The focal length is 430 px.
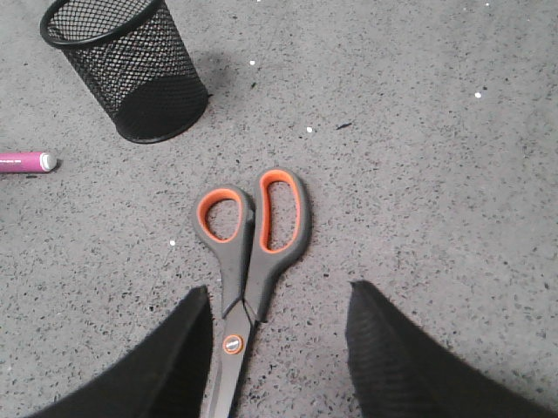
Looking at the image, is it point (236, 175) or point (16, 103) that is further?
point (16, 103)

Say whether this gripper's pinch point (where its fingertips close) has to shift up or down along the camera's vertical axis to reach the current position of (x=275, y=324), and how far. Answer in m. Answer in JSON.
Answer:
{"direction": "down", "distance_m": 0.038}

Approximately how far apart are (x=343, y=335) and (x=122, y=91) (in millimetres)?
233

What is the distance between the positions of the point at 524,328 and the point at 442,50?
8.96 inches

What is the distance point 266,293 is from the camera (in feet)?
0.79

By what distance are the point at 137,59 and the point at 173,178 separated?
8.7cm

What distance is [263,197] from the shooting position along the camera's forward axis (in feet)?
0.93

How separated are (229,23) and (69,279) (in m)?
0.29

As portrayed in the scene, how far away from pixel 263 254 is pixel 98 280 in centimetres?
11.2

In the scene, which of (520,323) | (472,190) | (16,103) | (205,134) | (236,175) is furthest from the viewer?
(16,103)

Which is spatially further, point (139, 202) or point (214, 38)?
point (214, 38)

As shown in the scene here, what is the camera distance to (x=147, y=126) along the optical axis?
34.1 centimetres

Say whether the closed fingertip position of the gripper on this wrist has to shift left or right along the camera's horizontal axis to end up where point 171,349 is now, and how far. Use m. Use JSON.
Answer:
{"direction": "left", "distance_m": 0.022}

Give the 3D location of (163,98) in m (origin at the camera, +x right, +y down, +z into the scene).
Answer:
(-0.092, -0.078, 0.331)

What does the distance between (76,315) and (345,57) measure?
0.28 meters

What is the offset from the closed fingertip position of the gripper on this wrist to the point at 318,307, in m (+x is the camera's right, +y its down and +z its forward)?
(0.020, 0.029, 0.122)

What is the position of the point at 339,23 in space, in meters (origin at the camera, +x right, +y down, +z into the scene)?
(0.053, -0.163, 0.397)

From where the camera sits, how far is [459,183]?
0.27m

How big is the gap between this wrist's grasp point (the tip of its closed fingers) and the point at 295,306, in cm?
12.9

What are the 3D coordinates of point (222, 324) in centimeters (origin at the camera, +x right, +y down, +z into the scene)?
(-3.4, 7.1, 24.5)

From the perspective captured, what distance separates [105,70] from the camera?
0.30 meters

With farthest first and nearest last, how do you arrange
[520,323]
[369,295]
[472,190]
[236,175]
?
[236,175] > [472,190] > [520,323] > [369,295]

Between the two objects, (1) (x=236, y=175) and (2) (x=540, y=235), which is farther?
(1) (x=236, y=175)

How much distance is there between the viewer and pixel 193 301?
0.10 metres

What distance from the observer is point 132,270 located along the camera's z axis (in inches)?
10.93

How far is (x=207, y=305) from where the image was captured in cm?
10.1

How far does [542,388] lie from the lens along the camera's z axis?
195 mm
